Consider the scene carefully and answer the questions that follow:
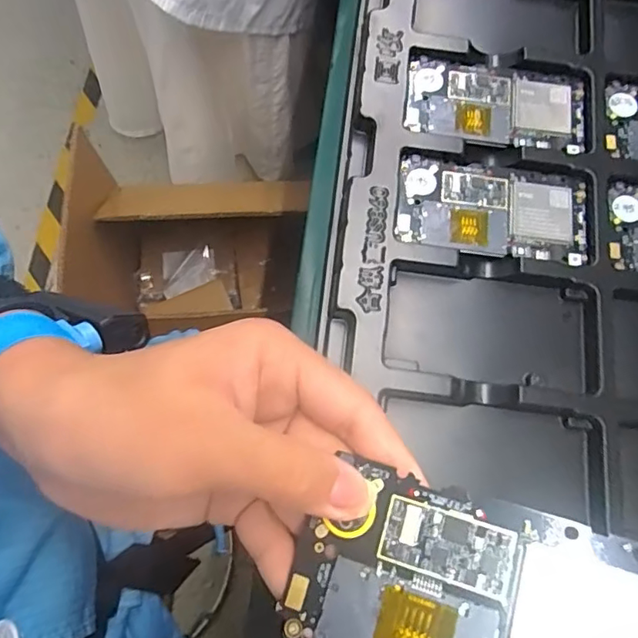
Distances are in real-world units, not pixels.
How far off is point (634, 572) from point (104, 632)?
0.356 metres

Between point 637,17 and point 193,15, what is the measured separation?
0.445 meters

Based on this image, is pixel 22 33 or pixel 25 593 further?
pixel 22 33

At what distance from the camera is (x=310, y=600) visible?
0.194 m

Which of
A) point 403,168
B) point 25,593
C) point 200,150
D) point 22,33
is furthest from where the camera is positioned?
point 22,33

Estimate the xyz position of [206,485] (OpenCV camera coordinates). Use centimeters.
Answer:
(-3.8, 5.6, 18.1)

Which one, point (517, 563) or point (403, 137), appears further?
point (403, 137)

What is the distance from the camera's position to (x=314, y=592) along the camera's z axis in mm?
194

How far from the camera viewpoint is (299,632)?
0.626ft

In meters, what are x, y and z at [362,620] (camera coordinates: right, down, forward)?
(0.015, 0.103, 0.185)

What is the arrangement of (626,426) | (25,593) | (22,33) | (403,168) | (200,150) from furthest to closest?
(22,33) → (200,150) → (403,168) → (626,426) → (25,593)

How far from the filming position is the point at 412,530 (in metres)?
0.195

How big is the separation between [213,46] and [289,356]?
27.90 inches

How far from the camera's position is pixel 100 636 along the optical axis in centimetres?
38.0

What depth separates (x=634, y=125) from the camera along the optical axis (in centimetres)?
38.4

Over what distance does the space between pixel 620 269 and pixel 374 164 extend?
0.574 feet

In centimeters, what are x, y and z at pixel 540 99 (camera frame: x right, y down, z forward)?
(16.0, -15.9, 39.0)

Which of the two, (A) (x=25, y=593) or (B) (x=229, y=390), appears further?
(A) (x=25, y=593)

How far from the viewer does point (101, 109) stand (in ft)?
4.069

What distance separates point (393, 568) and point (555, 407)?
17.5cm

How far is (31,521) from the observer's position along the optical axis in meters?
0.277

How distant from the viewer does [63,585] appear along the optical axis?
298mm

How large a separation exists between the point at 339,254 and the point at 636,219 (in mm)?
204
